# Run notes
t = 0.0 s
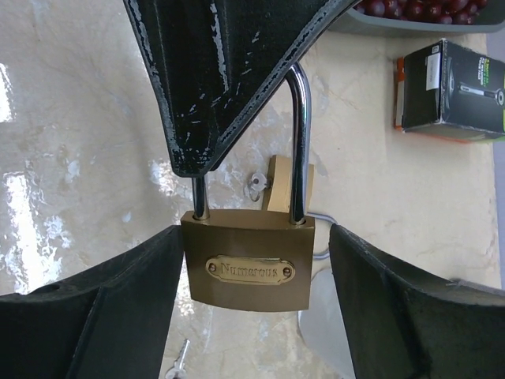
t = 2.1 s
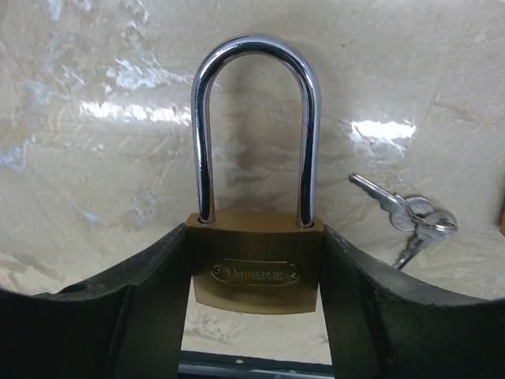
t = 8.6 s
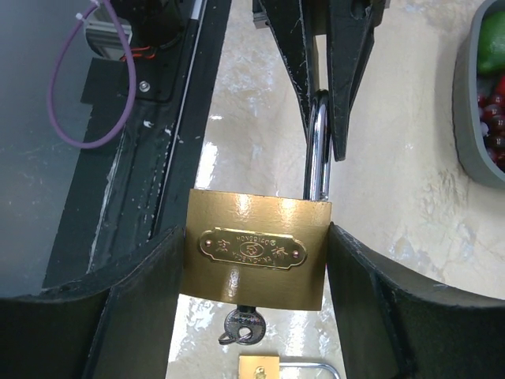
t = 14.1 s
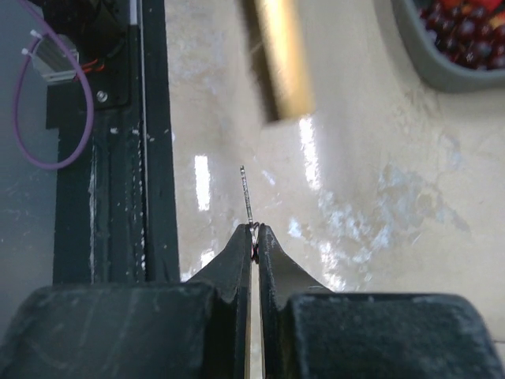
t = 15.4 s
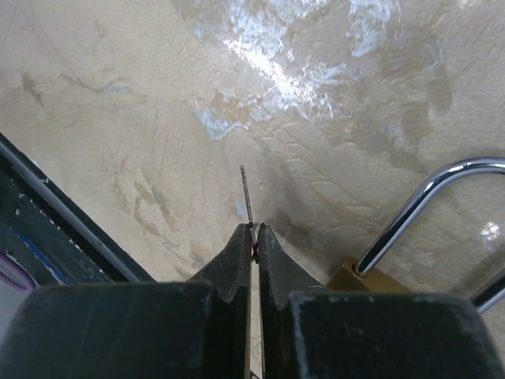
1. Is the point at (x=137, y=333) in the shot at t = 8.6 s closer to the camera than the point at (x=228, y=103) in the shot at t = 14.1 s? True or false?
True.
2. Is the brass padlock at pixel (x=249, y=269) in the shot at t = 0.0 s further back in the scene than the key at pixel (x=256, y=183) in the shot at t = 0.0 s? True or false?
False.
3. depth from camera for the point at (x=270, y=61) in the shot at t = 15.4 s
0.129 m.
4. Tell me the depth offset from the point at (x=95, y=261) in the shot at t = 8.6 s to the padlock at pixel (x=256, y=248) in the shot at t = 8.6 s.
-0.226 m.
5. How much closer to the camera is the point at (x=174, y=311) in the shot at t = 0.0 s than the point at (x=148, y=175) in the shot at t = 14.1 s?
0.092 m.
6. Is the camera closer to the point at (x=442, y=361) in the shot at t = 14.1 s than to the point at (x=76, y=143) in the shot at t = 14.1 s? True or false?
True.
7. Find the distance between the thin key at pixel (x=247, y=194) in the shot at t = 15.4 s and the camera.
0.161 m.
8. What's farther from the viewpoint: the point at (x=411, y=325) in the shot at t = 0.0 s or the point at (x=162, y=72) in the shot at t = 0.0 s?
The point at (x=162, y=72) in the shot at t = 0.0 s.
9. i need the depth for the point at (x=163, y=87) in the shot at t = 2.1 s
0.129 m.
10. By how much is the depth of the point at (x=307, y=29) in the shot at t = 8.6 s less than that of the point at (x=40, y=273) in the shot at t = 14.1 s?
0.223 m.
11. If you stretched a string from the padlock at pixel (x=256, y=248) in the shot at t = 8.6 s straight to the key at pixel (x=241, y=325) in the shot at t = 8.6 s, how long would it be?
0.038 m.
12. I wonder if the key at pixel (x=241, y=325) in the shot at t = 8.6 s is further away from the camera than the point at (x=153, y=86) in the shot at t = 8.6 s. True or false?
False.
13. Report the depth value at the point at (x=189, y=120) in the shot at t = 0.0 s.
0.107 m.
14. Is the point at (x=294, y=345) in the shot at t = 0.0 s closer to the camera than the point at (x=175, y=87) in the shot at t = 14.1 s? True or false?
True.
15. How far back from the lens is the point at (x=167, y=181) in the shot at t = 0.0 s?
0.296 m.
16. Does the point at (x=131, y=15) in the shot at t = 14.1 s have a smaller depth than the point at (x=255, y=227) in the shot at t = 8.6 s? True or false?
False.
